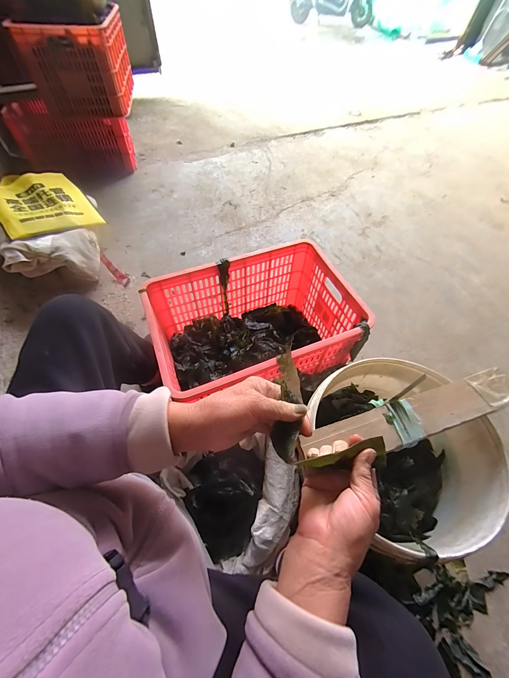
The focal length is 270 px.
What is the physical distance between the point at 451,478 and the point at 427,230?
48.04 inches

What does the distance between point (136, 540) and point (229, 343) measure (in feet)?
1.854

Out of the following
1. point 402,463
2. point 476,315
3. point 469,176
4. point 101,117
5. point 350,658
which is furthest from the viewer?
point 469,176

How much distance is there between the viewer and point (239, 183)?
4.895ft

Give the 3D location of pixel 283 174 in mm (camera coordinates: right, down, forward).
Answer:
(167, -940, 1564)

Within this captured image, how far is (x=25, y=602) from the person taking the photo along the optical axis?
13.7cm

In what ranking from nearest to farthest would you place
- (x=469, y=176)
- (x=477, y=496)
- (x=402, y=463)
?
(x=477, y=496) → (x=402, y=463) → (x=469, y=176)

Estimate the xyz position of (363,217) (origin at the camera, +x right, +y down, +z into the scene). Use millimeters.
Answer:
(546, -605, 1366)

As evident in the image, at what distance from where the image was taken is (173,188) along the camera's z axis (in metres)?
1.419

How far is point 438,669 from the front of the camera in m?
0.252

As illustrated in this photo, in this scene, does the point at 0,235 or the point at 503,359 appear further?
the point at 0,235

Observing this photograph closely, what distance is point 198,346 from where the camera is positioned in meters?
0.822

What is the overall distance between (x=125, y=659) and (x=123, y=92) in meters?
1.731

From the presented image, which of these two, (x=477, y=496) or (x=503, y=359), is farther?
(x=503, y=359)

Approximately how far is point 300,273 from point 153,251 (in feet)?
2.145

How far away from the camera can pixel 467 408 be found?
1.404ft

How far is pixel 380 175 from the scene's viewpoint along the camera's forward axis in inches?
62.51

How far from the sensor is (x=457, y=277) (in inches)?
45.31

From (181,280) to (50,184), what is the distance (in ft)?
2.462

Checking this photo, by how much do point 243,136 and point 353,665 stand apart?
86.48 inches

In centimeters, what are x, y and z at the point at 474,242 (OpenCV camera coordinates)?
(103.9, -45.9, 129.7)

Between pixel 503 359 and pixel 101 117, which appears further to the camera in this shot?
pixel 101 117

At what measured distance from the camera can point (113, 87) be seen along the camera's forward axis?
45.30 inches
